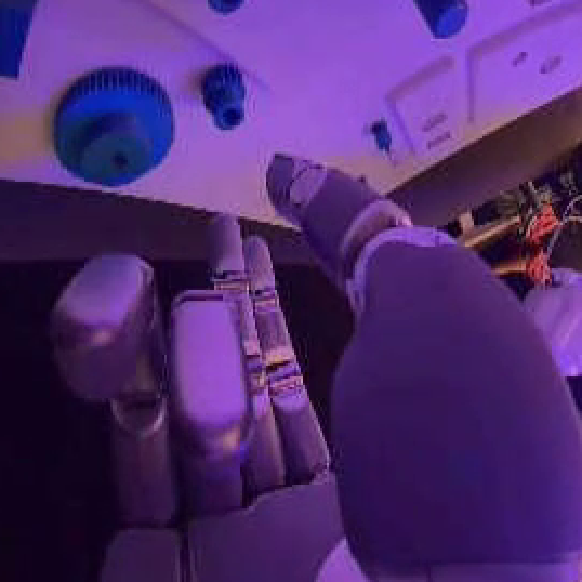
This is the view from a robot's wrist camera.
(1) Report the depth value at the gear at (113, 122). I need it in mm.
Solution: Seen from the camera, the gear at (113, 122) lies at a depth of 113 mm.
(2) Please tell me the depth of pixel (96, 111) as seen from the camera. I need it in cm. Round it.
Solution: The distance between the lens and pixel (96, 111) is 11 cm.
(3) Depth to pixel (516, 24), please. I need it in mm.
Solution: The distance between the lens and pixel (516, 24) is 130 mm.
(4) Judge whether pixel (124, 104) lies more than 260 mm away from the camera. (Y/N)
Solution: N
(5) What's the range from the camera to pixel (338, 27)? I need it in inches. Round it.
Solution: In this image, the depth of pixel (338, 27) is roughly 5 in.
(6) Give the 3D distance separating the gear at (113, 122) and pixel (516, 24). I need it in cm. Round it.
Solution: distance from the gear at (113, 122) to pixel (516, 24) is roughly 24 cm
